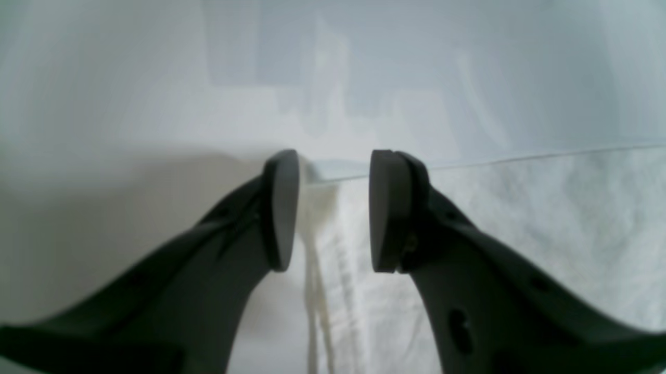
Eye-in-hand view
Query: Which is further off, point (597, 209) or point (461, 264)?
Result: Point (597, 209)
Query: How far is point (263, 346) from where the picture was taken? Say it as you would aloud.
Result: Fourteen centimetres
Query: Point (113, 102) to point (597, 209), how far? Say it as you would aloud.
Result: Twenty-seven centimetres
